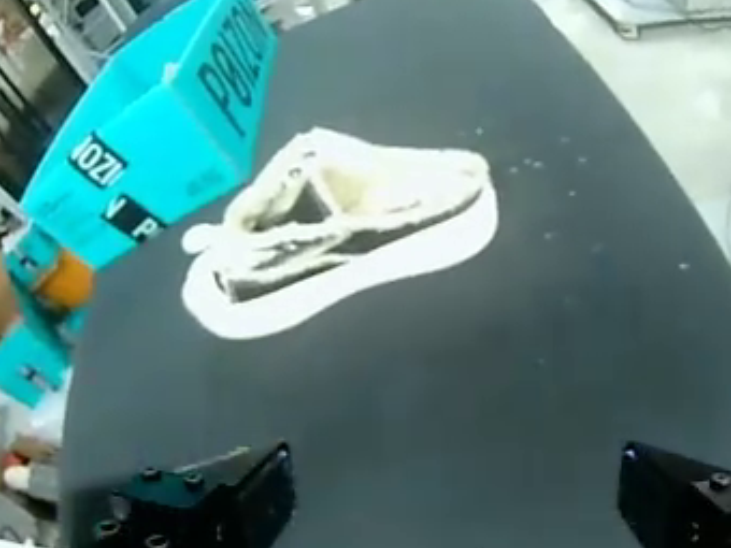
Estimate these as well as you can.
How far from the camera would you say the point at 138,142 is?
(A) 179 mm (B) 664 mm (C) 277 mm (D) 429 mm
(D)
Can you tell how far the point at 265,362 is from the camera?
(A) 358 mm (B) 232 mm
(A)
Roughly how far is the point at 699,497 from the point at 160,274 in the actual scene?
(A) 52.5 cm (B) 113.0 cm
(A)
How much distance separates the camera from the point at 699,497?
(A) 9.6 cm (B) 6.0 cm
(B)
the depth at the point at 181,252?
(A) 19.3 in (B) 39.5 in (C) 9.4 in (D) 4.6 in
(A)
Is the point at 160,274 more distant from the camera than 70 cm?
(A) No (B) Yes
(A)
